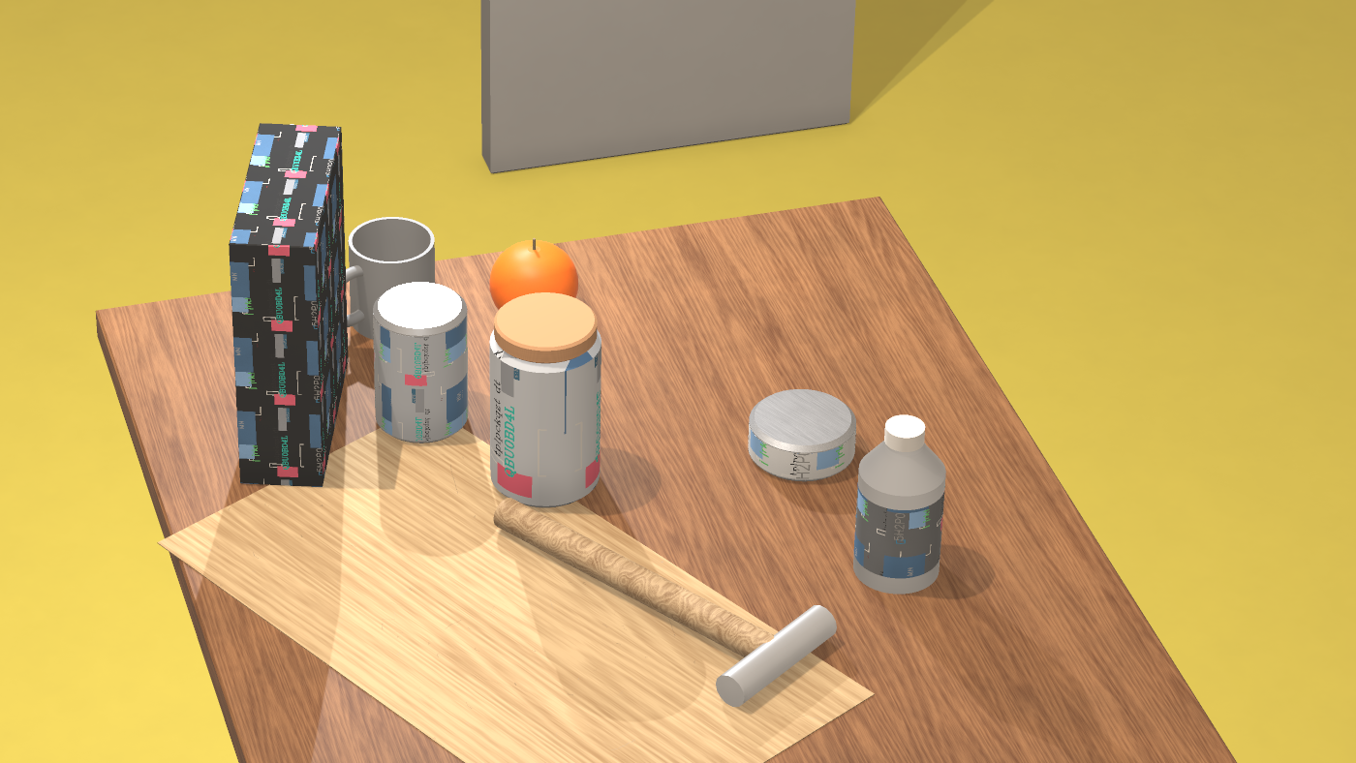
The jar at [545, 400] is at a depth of 3.19 m.
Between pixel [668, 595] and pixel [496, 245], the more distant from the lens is pixel [496, 245].
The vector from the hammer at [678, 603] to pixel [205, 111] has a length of 2.00 m.
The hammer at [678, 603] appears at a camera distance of 3.12 m.
